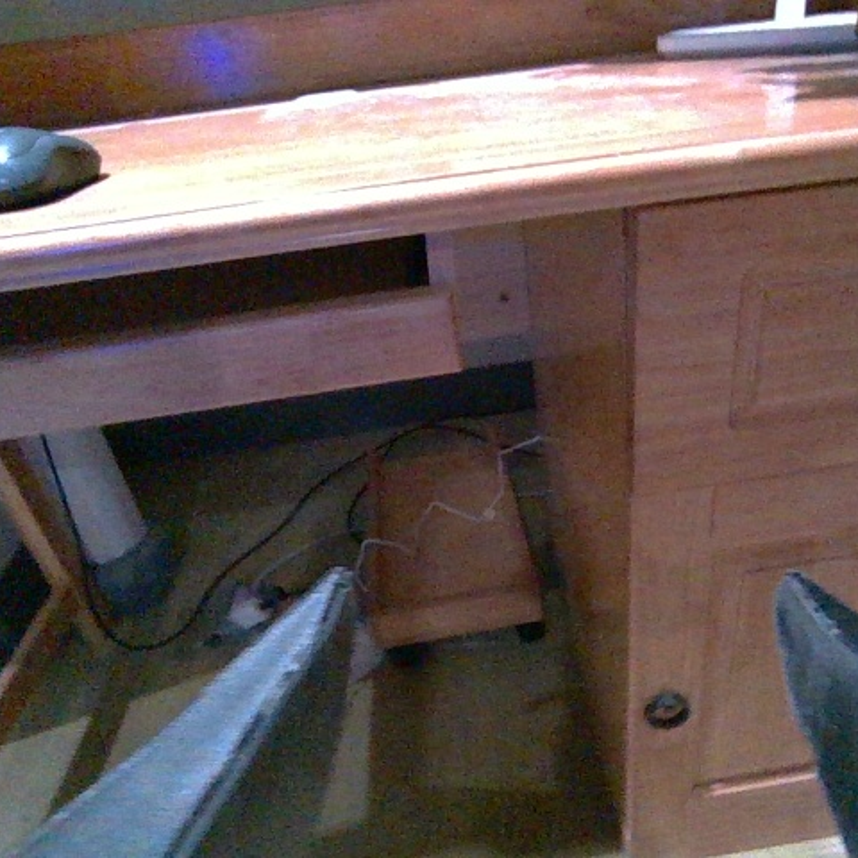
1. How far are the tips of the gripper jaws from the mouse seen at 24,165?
roughly 43.5 centimeters
